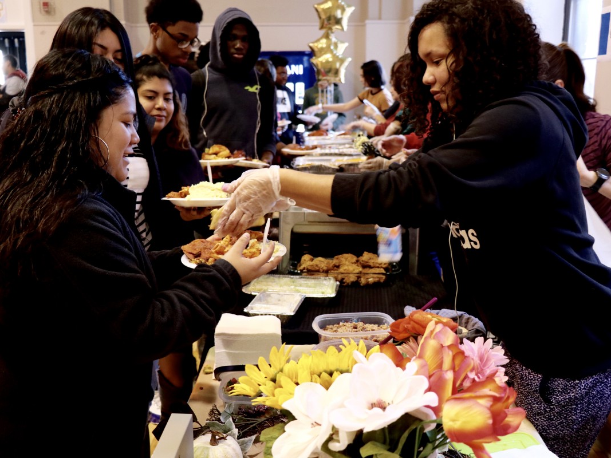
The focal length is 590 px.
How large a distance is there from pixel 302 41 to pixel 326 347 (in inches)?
388

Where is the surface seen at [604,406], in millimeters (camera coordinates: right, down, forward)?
(789, 468, 1551)

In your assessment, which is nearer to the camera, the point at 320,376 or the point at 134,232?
the point at 320,376

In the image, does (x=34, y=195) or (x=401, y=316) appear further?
(x=401, y=316)

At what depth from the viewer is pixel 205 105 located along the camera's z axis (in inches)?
150

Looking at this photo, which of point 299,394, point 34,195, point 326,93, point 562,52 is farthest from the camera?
point 326,93

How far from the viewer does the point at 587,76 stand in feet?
12.2

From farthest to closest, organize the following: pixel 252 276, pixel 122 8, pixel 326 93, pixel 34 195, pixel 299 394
pixel 122 8 > pixel 326 93 > pixel 252 276 > pixel 34 195 > pixel 299 394

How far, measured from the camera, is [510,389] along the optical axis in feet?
2.55

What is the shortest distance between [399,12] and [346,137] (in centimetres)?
427

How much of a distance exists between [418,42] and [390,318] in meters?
0.82

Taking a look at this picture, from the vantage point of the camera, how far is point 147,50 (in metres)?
3.15

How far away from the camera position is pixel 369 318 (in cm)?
186

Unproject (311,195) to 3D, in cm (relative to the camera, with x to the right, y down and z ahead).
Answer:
(1, -8, 135)

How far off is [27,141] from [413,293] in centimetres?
154

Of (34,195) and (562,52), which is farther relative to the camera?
(562,52)

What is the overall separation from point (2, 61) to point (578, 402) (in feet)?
38.2

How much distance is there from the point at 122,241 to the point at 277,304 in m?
0.99

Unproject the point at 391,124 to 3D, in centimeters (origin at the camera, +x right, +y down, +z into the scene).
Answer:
(72, -87, 489)

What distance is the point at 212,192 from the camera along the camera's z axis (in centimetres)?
212

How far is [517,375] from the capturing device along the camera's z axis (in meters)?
1.53

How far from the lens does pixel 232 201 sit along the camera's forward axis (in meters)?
1.44

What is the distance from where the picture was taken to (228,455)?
3.64 ft
